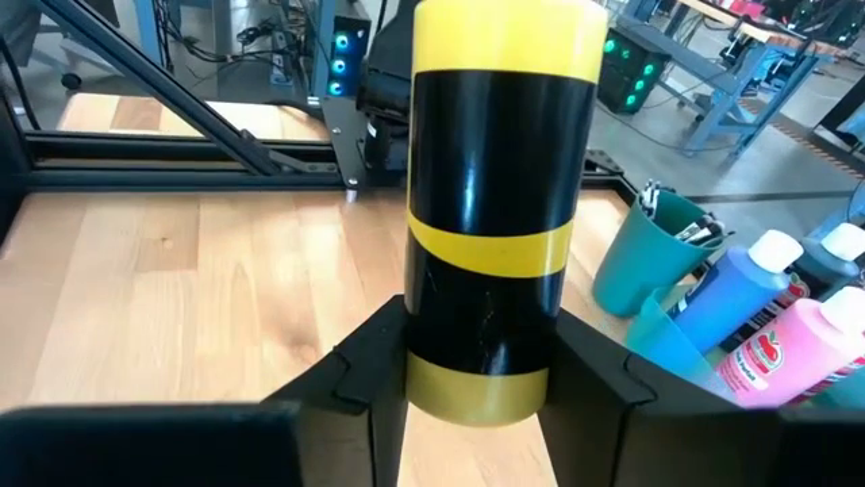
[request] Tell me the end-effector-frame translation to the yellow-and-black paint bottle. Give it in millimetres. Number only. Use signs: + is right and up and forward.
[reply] (+0, +35, -24)
